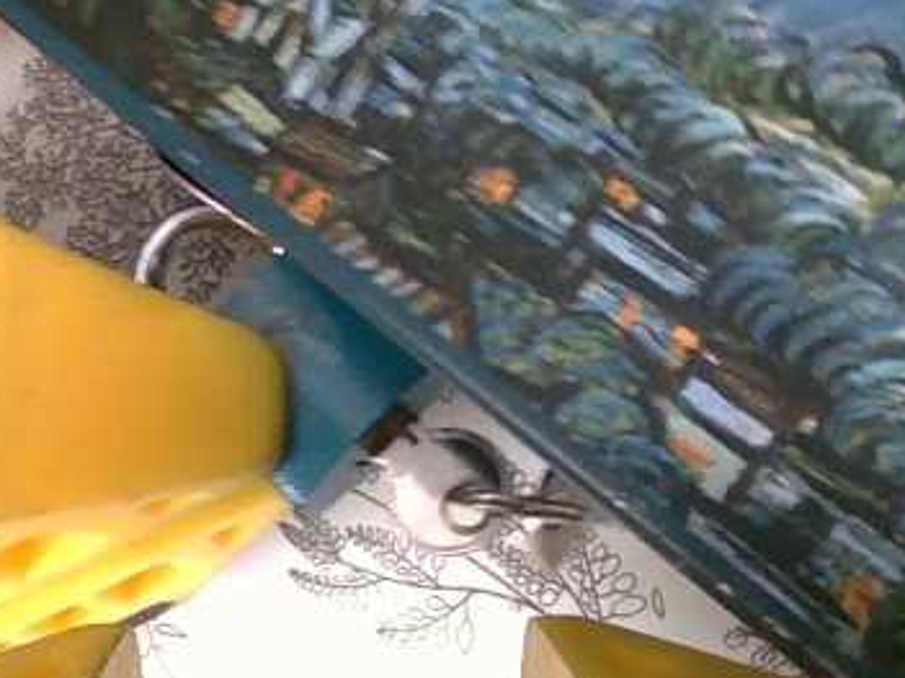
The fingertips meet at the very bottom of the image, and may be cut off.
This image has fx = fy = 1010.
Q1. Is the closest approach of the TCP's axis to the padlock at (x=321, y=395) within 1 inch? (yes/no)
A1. yes

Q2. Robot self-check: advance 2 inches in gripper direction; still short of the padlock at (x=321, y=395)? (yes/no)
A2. no

